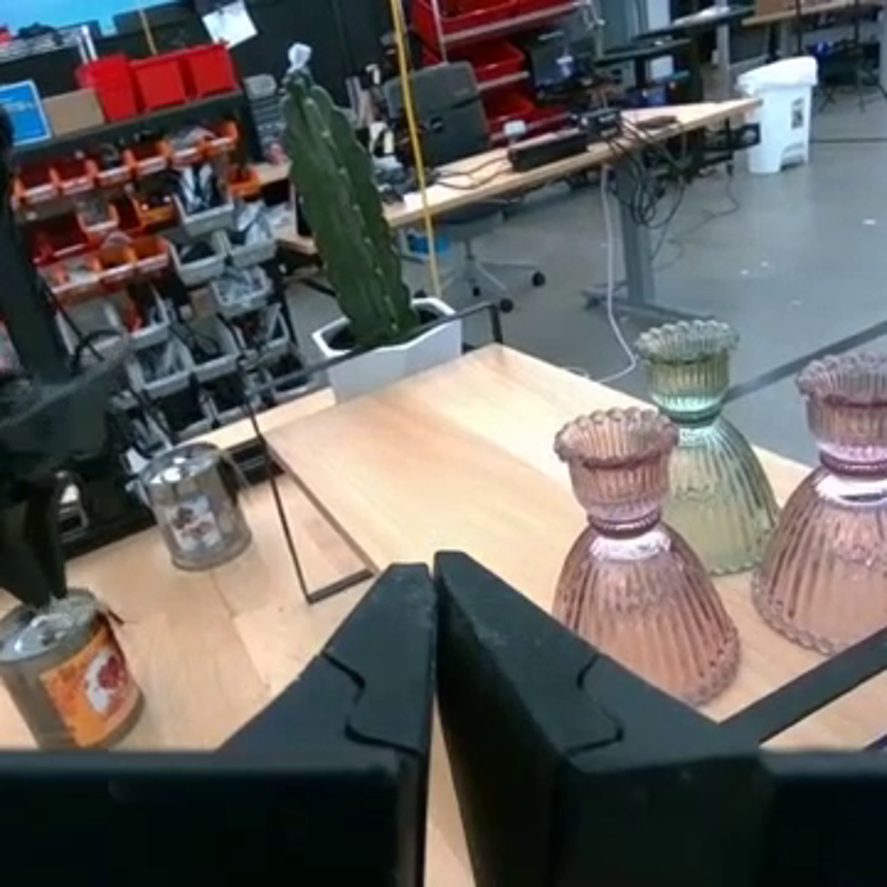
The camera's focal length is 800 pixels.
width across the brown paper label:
0.05 metres.
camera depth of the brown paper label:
0.52 metres.
